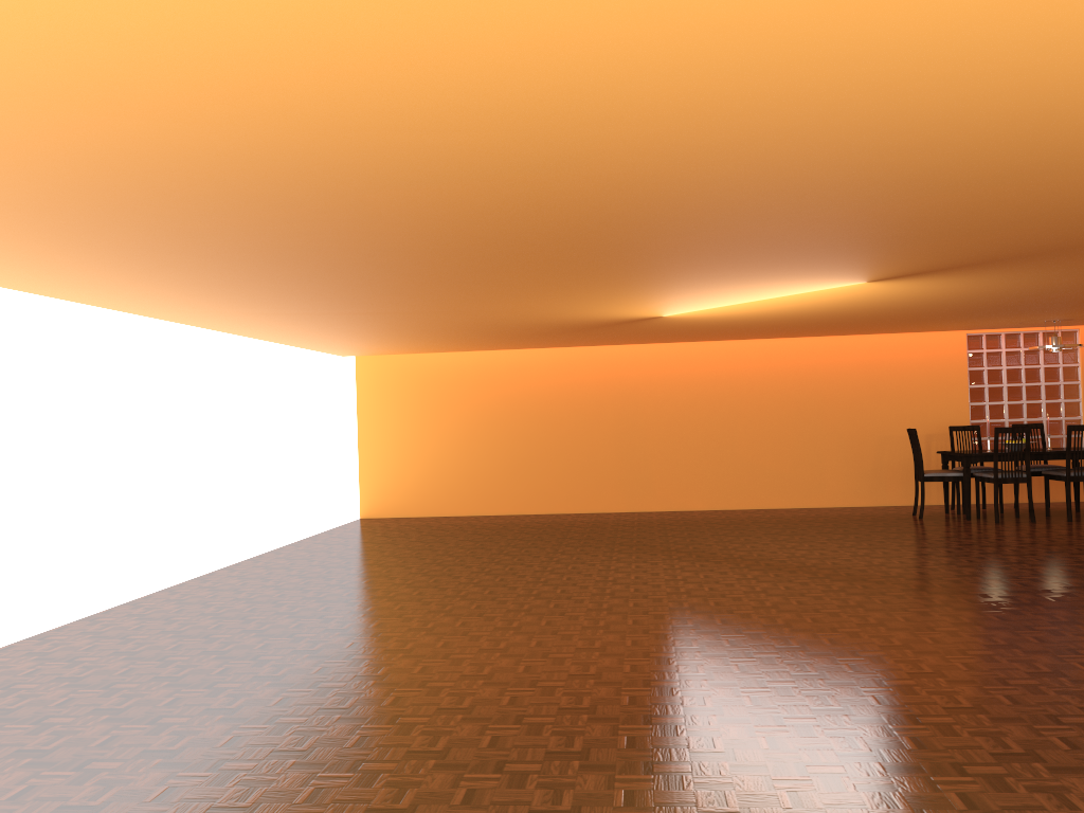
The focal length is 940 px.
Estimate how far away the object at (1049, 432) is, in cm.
832.1
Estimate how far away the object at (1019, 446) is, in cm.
834.7
